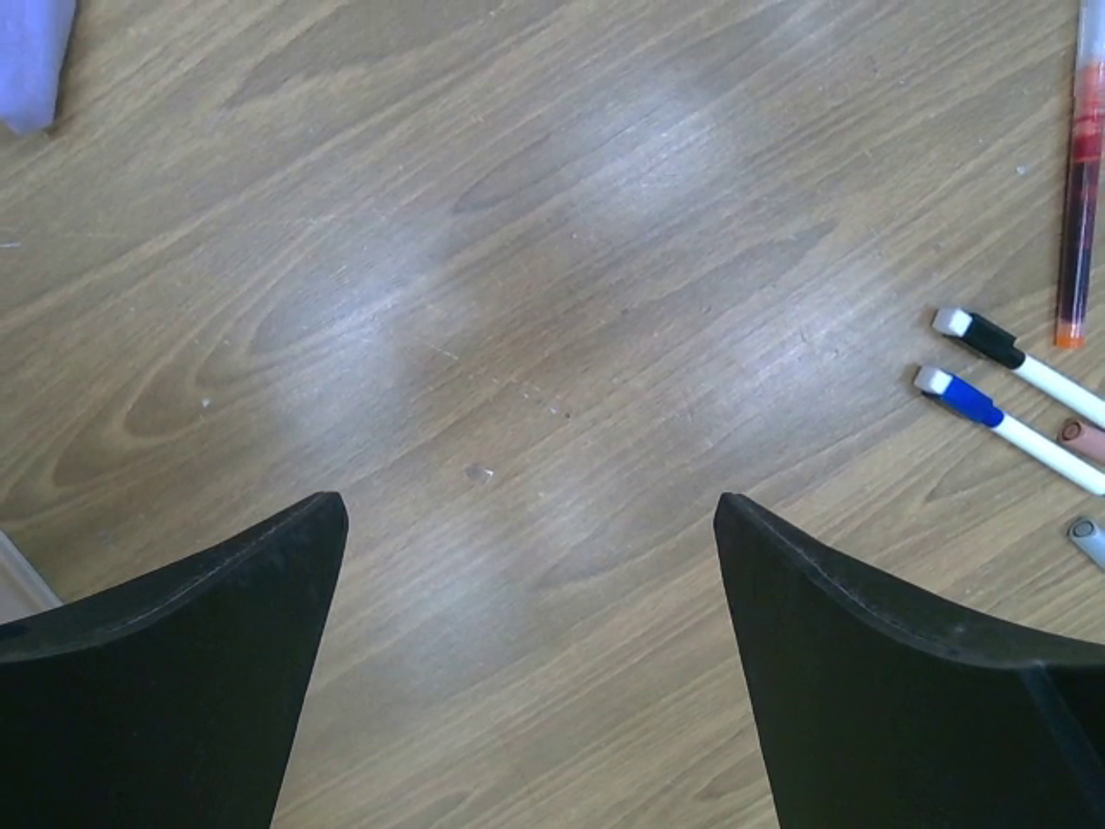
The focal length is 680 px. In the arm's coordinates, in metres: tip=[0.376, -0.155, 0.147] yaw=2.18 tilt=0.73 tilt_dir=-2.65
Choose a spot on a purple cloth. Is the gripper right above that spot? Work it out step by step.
Purple cloth: at (40, 56)
Where the gripper would land: (508, 422)
Offset right in the image ≈ -0.150 m
Offset up in the image ≈ 0.127 m
Image right, in the arm's axes = (cos(yaw), sin(yaw)) = (cos(2.18), sin(2.18)) = (-0.572, 0.820)
Image up, in the arm's axes = (-sin(yaw), cos(yaw)) = (-0.820, -0.572)
Move = offset right × image right + offset up × image up = -0.150 × (-0.572, 0.820) + 0.127 × (-0.820, -0.572) = (-0.018, -0.196) m
Target = tip + move = (0.376, -0.155) + (-0.018, -0.196) = (0.358, -0.351) m
Distance to move = √((-0.018)² + (-0.196)²) = 0.197 m
Lined up (within 0.02 m)? 0.197 ≥ 0.02, so no
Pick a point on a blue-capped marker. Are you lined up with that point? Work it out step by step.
Blue-capped marker: at (938, 384)
Where the gripper would land: (508, 422)
Offset right in the image ≈ 0.178 m
Offset up in the image ≈ 0.014 m
Image right, in the arm's axes = (cos(yaw), sin(yaw)) = (cos(2.18), sin(2.18)) = (-0.572, 0.820)
Image up, in the arm's axes = (-sin(yaw), cos(yaw)) = (-0.820, -0.572)
Move = offset right × image right + offset up × image up = 0.178 × (-0.572, 0.820) + 0.014 × (-0.820, -0.572) = (-0.113, 0.138) m
Target = tip + move = (0.376, -0.155) + (-0.113, 0.138) = (0.263, -0.017) m
Distance to move = √((-0.113)² + 0.138²) = 0.178 m
Lined up (within 0.02 m)? 0.178 ≥ 0.02, so no
